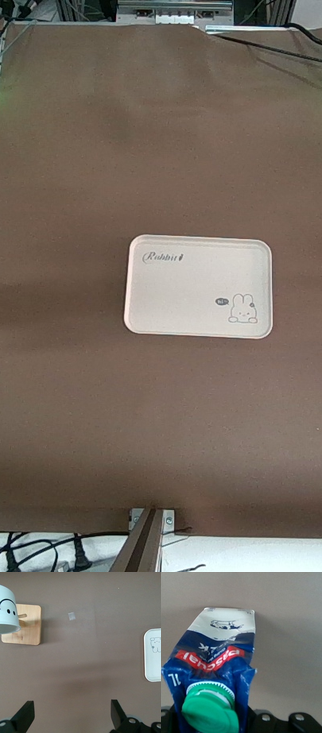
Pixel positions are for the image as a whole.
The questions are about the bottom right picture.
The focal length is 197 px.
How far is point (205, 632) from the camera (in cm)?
21.0
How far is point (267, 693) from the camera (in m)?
0.346
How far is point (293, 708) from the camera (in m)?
0.351
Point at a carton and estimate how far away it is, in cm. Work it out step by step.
Pixel: (215, 667)
Endpoints: (163, 678), (252, 678)
Apparent size = 252 - 163 = 89 px
True size ≈ 6.0 cm
Distance from the camera = focal length · true size / apparent size = 197 · 6.0 / 89 = 13.3 cm
